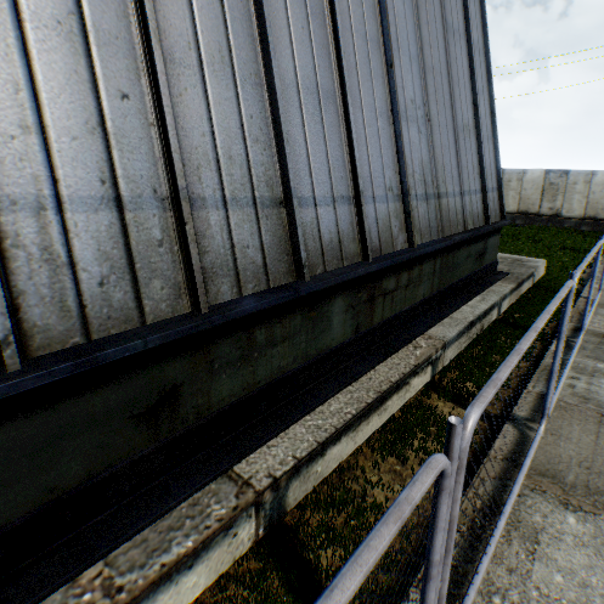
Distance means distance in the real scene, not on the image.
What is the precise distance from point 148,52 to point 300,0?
2.56 metres

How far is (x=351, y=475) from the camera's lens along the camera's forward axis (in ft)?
15.7

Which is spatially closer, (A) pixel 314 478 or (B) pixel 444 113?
(A) pixel 314 478

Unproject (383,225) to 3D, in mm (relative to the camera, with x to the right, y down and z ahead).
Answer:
(1307, -1243, 6110)

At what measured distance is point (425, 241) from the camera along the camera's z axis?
7.25m

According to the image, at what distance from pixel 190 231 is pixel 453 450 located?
2682mm

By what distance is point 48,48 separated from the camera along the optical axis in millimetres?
2695

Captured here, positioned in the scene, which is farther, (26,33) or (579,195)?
(579,195)

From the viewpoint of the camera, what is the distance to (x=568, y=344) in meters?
7.89

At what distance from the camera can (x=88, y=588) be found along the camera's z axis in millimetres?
2878

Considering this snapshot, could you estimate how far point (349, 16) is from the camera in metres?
5.38

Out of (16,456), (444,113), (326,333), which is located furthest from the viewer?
(444,113)

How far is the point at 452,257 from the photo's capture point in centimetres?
841

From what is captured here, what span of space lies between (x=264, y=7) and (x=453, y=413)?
5912 mm

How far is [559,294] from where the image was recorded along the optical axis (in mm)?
3812

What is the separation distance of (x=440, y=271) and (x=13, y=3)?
295 inches

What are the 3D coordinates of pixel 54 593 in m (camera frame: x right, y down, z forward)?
(-1.68, 1.96, 2.85)

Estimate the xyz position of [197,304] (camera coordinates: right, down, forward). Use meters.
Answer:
(-0.95, 0.01, 3.58)

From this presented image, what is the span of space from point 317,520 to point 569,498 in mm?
2694

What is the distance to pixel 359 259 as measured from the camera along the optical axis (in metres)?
5.61

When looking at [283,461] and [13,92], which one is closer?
[13,92]

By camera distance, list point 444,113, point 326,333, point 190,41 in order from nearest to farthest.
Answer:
point 190,41 < point 326,333 < point 444,113

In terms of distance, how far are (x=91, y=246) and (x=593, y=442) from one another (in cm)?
619
